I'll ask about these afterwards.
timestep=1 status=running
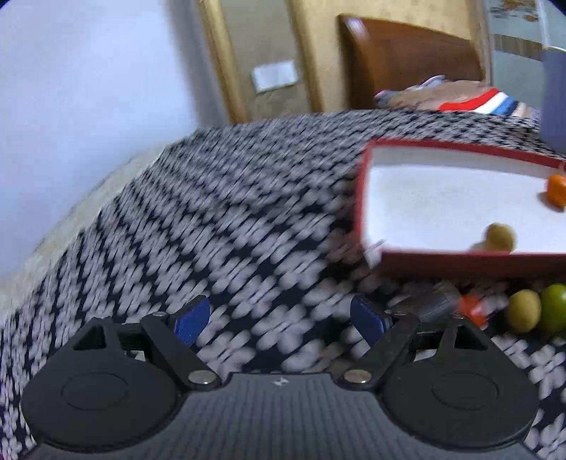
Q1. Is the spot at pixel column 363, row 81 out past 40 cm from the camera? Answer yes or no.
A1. yes

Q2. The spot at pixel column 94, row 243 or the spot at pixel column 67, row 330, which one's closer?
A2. the spot at pixel column 67, row 330

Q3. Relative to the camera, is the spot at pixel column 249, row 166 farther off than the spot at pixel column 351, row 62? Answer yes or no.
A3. no

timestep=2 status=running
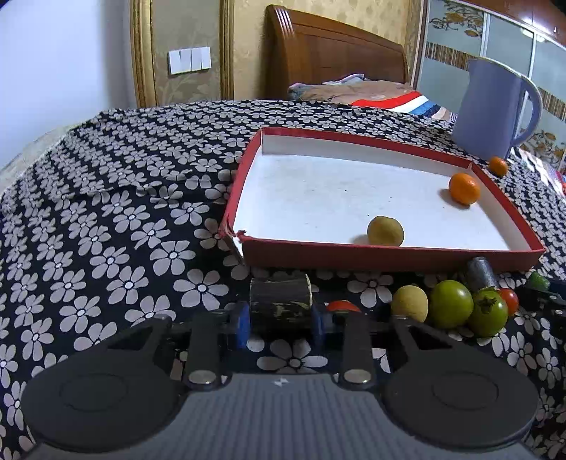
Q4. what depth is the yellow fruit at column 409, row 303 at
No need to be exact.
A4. 15 cm

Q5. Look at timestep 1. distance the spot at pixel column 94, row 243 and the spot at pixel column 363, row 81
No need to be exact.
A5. 120 cm

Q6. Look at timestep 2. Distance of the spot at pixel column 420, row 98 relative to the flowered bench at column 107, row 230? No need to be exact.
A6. 201 cm

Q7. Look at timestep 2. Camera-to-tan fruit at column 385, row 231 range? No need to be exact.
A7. 19 cm

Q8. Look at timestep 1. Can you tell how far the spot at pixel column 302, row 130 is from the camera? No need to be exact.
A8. 50 cm

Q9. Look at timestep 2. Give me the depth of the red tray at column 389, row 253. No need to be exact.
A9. 17 cm

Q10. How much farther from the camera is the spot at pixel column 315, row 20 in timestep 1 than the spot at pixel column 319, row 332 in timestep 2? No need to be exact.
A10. 76 cm

